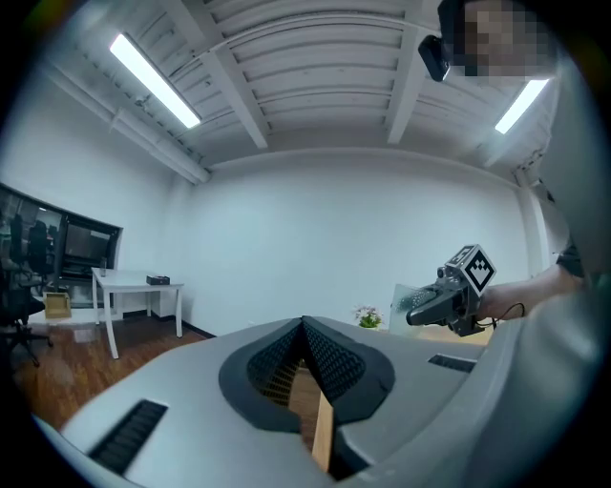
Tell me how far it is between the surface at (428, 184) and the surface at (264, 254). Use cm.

Roughly 214.3 cm.

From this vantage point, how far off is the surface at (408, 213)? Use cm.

Roughly 136.9 cm.

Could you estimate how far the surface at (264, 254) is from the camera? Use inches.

Roughly 63.4 in.

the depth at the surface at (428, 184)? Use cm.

Roughly 136.5 cm.

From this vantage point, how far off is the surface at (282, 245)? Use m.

Roughly 1.587 m.

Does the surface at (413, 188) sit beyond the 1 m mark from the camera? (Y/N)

Y.

